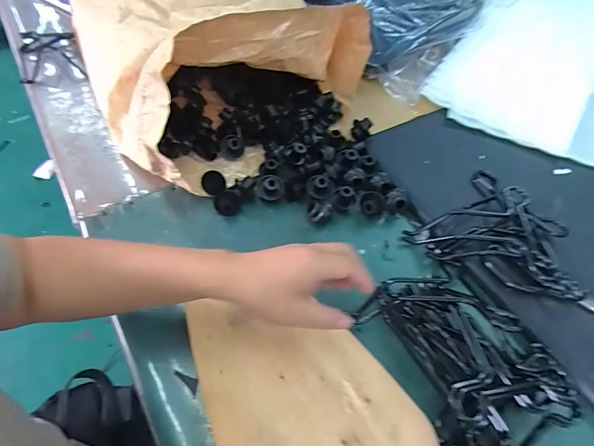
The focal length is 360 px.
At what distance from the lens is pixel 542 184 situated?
63.2cm

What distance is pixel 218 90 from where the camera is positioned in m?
0.72

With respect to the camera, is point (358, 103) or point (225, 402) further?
point (358, 103)

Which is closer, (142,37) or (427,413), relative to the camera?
(427,413)

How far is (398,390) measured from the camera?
433mm

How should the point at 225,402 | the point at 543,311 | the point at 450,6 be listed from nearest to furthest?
the point at 225,402 → the point at 543,311 → the point at 450,6

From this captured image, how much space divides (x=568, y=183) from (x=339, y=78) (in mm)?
433

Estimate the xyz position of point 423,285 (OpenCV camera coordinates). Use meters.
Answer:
(0.170, 0.084, 0.500)

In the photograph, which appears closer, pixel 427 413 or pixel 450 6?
pixel 427 413

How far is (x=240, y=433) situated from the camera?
1.284 feet

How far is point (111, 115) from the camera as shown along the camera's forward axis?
1.939 feet

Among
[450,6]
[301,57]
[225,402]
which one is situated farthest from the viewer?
[450,6]

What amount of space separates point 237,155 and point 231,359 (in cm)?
34.6

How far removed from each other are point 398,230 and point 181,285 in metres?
0.36

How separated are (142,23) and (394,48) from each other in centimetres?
48.7

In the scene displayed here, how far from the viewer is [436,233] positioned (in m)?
0.56

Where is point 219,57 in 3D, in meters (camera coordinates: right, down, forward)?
(-0.113, -0.239, 0.520)

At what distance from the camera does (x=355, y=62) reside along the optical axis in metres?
0.64

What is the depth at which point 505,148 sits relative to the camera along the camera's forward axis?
671 millimetres

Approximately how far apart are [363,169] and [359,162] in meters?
0.01

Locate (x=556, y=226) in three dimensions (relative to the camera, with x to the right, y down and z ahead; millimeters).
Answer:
(376, 5, 549)

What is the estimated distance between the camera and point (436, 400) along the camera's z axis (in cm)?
44.0

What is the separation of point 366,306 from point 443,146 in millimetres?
342
